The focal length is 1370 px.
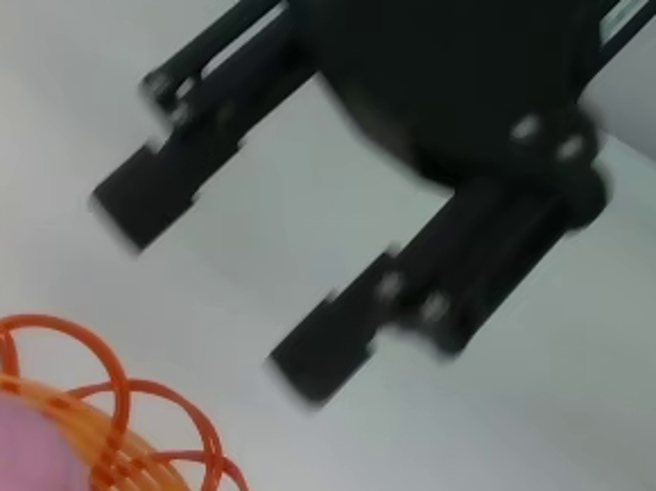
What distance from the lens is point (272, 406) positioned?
0.447 meters

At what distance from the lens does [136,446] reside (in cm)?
36.7

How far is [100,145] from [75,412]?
20.0cm

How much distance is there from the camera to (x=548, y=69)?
0.847ft

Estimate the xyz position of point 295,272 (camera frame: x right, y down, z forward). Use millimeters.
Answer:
(-12, 10, 526)

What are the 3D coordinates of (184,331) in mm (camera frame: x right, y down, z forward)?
(-47, 28, 463)

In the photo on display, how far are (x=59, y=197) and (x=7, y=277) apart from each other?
6.0 centimetres

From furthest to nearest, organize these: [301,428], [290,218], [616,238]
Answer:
[616,238] → [290,218] → [301,428]

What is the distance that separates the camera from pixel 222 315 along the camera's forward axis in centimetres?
48.0

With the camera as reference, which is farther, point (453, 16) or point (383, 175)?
point (383, 175)

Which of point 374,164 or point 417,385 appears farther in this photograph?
point 374,164

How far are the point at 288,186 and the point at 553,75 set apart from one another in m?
0.333

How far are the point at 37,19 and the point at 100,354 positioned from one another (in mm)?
294

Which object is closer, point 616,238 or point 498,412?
point 498,412

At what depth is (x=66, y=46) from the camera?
613mm

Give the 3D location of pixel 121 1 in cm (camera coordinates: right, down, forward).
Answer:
(-10.2, -12.1, 68.4)

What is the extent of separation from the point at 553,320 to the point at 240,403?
19.0cm

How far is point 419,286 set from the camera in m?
0.256

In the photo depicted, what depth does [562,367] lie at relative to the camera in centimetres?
55.2

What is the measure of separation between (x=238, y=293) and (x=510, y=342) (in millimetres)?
120

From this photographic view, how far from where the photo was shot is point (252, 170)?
58.3 cm

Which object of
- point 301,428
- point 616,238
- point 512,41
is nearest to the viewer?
point 512,41

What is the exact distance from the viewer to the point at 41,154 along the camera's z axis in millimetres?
521
